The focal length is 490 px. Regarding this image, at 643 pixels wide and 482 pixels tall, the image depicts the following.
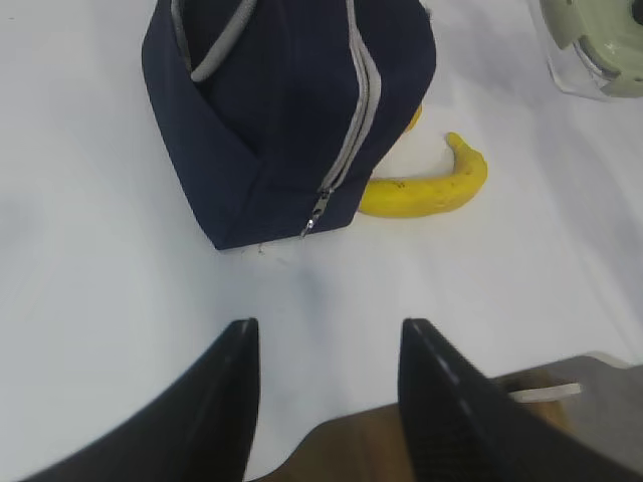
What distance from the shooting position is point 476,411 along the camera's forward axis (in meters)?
0.078

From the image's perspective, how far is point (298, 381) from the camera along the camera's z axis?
382 millimetres

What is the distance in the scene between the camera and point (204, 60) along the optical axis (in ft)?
1.093

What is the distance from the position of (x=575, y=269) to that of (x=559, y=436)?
541mm

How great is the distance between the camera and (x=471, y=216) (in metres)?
0.536

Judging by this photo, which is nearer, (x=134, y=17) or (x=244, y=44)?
(x=244, y=44)

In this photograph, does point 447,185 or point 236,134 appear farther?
point 447,185

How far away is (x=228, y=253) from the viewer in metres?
0.414

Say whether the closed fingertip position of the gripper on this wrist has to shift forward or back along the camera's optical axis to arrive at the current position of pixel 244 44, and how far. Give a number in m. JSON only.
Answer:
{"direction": "forward", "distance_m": 0.182}

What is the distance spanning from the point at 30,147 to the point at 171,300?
0.171m

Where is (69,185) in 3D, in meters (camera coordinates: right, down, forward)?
(-0.200, -0.031, 0.396)

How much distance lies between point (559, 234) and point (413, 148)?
19.6 cm

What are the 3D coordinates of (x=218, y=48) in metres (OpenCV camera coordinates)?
(-0.066, -0.112, 0.316)

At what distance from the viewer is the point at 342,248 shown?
0.457 metres

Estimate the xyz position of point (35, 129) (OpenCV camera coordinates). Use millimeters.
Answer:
(-235, -79, 410)

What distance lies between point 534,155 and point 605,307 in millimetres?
202

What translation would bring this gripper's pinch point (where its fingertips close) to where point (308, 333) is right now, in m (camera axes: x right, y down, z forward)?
(-0.013, 0.054, 0.283)

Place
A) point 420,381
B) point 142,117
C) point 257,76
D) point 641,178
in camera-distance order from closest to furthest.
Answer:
1. point 420,381
2. point 257,76
3. point 142,117
4. point 641,178

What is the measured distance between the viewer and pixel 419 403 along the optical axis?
101 mm

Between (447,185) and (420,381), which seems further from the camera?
(447,185)

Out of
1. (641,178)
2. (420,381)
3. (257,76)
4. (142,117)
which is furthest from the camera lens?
(641,178)

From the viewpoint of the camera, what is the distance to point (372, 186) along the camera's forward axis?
1.533 feet

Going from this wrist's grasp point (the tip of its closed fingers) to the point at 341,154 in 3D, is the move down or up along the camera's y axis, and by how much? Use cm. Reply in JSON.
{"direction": "up", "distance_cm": 8.3}

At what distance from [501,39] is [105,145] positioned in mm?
585

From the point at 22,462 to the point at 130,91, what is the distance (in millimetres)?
312

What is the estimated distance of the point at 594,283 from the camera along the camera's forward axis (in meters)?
0.552

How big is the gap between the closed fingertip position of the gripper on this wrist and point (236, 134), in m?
0.238
